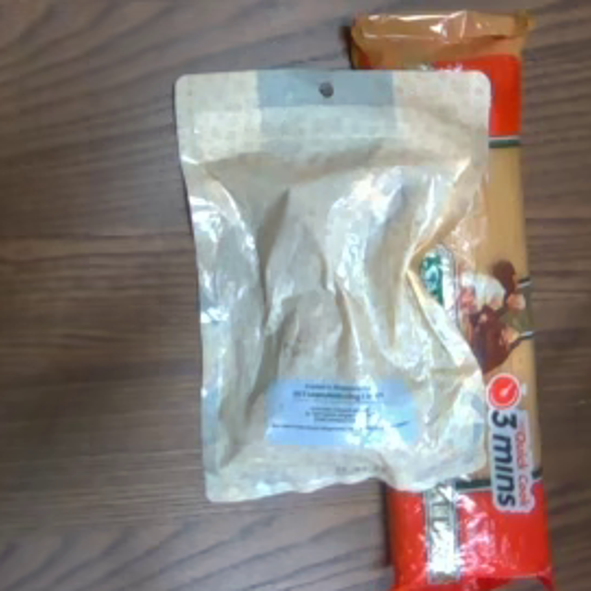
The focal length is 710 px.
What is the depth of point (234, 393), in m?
0.388
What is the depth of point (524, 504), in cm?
37.6
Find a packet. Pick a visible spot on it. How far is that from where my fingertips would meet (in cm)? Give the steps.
Where the fingertips would meet: pixel (226, 462), depth ~ 9.5 cm
Packet: pixel (332, 158), depth ~ 37.3 cm
Forward = object depth - fingertip depth = 37.3 - 9.5 = 27.8 cm
Right of the fingertips ~ 5.3 cm
Down from the fingertips ~ -6.2 cm
Total distance = sqrt(forward**2 + right**2 + down**2) = sqrt(27.8**2 + 5.3**2 + (-6.2)**2) = 29.0 cm
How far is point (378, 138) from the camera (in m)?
0.366
